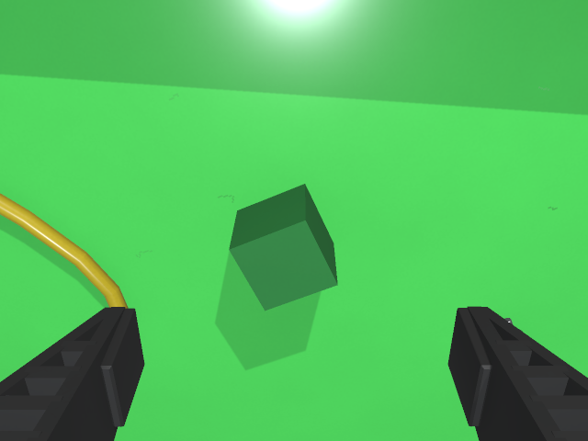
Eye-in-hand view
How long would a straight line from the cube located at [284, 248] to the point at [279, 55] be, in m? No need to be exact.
0.05

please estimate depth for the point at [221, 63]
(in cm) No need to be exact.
15

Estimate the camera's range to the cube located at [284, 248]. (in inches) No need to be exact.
6

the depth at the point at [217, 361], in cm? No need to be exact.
20

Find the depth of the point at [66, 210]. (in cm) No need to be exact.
17

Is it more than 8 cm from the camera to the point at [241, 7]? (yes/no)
yes

